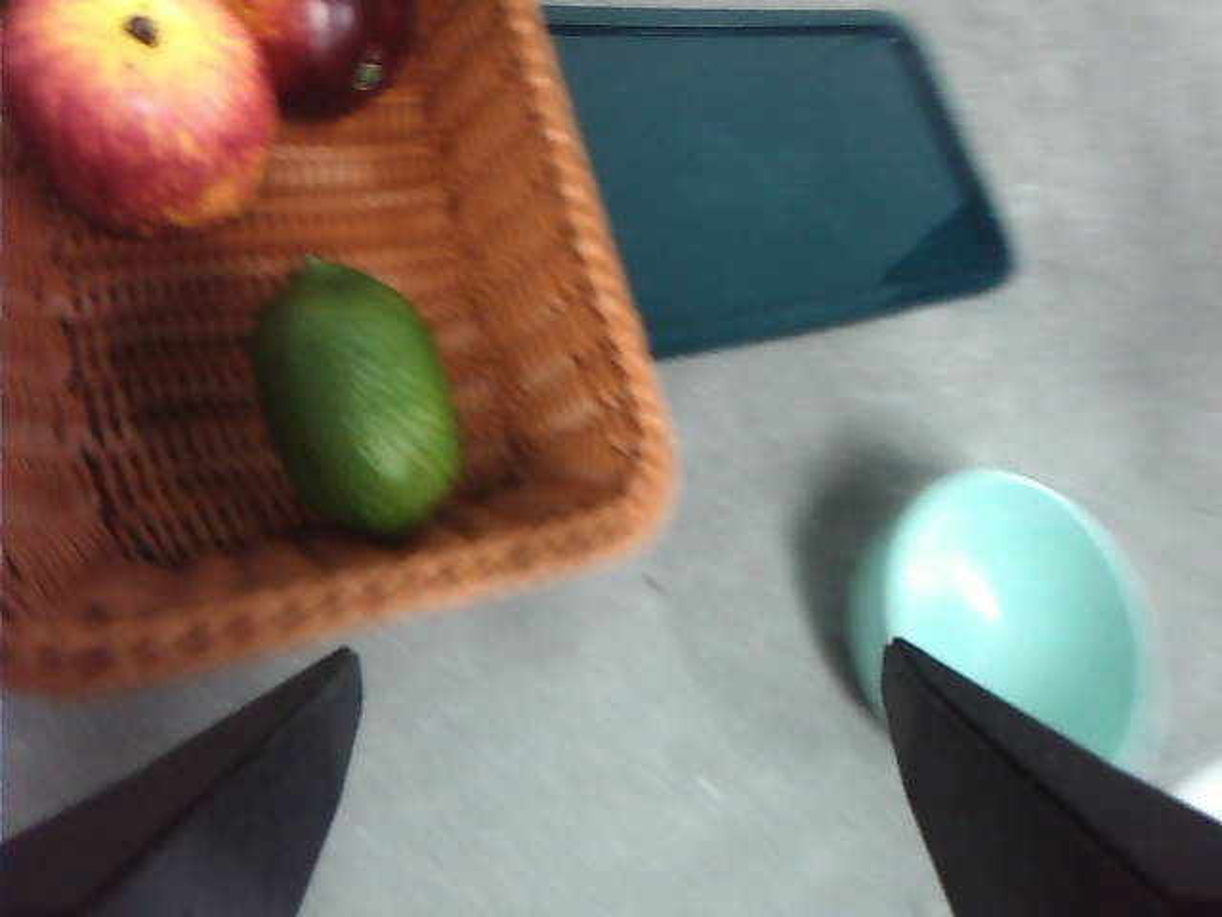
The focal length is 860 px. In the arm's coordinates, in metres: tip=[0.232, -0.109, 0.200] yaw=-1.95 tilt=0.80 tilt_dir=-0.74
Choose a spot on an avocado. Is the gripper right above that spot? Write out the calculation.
Avocado: pixel (358, 396)
Going straight down, the gripper lands at: (438, 748)
Gap right in the picture: about -0.040 m
Gap up in the picture: about 0.089 m
Picture right, in the arm's axes = (cos(yaw), sin(yaw)) = (cos(-1.95), sin(-1.95)) = (-0.370, -0.929)
Picture up, in the arm's axes = (-sin(yaw), cos(yaw)) = (0.929, -0.370)
Move = gap right * picture right + gap up * picture up = -0.040 * (-0.370, -0.929) + 0.089 * (0.929, -0.370) = (0.097, 0.004) m
Target = tip + move = (0.232, -0.109) + (0.097, 0.004) = (0.329, -0.105) m
Distance to move = sqrt(0.097^2 + 0.004^2) = 0.097 m
Lined up (within 0.02 m)? 0.097 >= 0.02, so no
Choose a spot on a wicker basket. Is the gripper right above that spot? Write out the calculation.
Wicker basket: pixel (571, 362)
Going straight down, the gripper lands at: (438, 748)
Gap right in the picture: about 0.027 m
Gap up in the picture: about 0.121 m
Picture right, in the arm's axes = (cos(yaw), sin(yaw)) = (cos(-1.95), sin(-1.95)) = (-0.370, -0.929)
Picture up, in the arm's axes = (-sin(yaw), cos(yaw)) = (0.929, -0.370)
Move = gap right * picture right + gap up * picture up = 0.027 * (-0.370, -0.929) + 0.121 * (0.929, -0.370) = (0.102, -0.070) m
Target = tip + move = (0.232, -0.109) + (0.102, -0.070) = (0.334, -0.179) m
Distance to move = sqrt(0.102^2 + (-0.070)^2) = 0.124 m
Lined up (within 0.02 m)? 0.124 >= 0.02, so no
